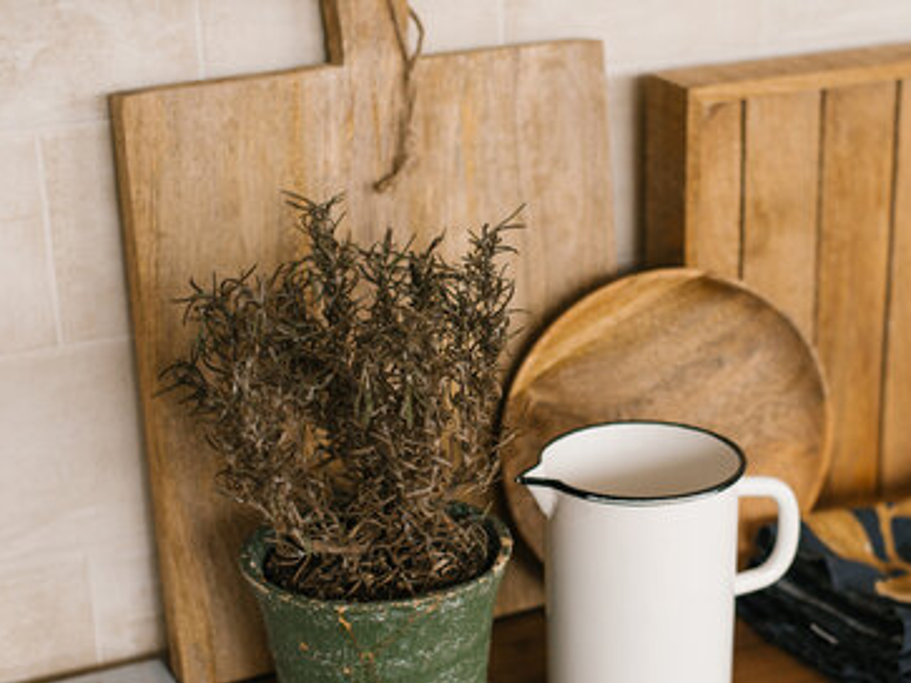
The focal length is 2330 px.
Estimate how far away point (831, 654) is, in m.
1.561
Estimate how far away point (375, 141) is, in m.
1.493
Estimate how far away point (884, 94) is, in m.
1.668
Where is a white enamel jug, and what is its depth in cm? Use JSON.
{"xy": [646, 578], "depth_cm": 142.7}
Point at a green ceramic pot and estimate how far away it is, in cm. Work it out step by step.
Location: (382, 671)
Opposite edges: (277, 666), (485, 676)
Size in pixels = sqrt((485 - 277)^2 + (676 - 666)^2) = 208 px
Physical size ≈ 12.6 cm
Depth = focal length * physical size / size in pixels = 2330 * 12.6 / 208 = 141.1 cm
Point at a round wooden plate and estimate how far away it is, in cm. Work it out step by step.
Location: (673, 382)
Opposite edges: (515, 377), (824, 387)
Size in pixels = sqrt((824 - 515)^2 + (387 - 377)^2) = 309 px
Physical size ≈ 21.6 cm
Depth = focal length * physical size / size in pixels = 2330 * 21.6 / 309 = 162.9 cm
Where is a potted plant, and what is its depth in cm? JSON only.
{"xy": [362, 483], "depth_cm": 140.2}
